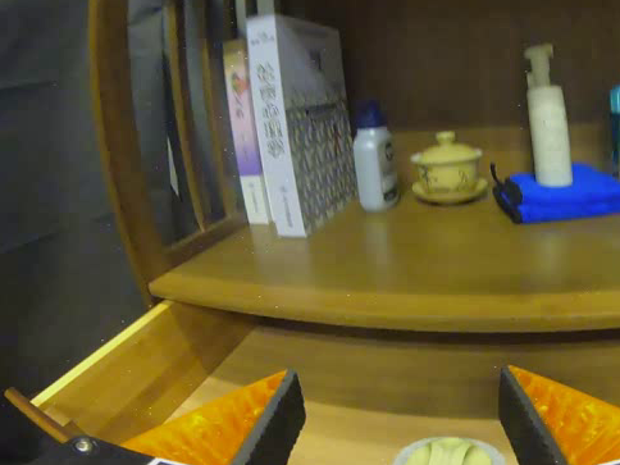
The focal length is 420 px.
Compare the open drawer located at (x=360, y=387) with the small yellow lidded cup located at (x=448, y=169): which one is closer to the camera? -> open drawer
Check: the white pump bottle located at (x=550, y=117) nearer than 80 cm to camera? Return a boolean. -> true
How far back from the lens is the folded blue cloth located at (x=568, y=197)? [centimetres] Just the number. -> 33.8
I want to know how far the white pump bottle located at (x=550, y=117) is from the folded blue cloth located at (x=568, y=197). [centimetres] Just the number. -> 11.6
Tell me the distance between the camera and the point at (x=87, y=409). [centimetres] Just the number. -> 25.1
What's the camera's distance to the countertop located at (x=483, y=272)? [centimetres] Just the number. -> 27.9
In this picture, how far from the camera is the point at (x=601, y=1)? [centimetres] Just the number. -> 35.2
